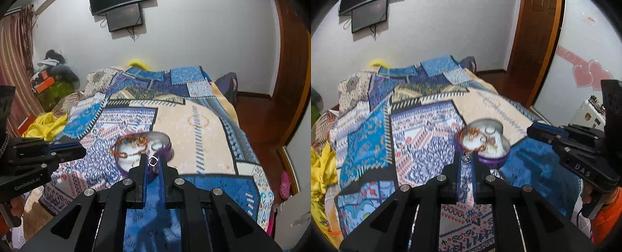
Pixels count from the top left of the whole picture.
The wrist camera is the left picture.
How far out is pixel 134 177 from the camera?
0.084 m

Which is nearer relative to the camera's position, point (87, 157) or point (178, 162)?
point (178, 162)

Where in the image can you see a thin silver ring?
[153, 160]

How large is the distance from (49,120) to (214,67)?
1.677m

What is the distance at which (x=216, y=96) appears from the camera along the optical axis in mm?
523

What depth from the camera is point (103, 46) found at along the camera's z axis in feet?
3.888

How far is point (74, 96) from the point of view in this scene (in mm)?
959

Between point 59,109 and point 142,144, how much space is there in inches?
45.15

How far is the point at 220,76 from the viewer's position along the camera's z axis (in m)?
1.313

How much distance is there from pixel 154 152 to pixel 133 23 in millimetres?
1368

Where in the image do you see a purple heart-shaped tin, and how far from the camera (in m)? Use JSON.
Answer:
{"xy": [168, 147], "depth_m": 0.195}

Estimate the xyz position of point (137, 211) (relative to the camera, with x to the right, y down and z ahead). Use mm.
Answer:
(-23, 118, 139)

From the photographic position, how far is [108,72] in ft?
2.059

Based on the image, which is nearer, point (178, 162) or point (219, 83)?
point (178, 162)

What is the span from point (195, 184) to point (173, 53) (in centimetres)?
140.1

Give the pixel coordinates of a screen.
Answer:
(125, 15)

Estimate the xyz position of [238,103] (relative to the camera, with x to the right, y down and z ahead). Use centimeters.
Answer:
(108.6, -29.7, 133.0)

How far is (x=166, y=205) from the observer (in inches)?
2.61

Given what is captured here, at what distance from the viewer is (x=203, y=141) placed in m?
0.228
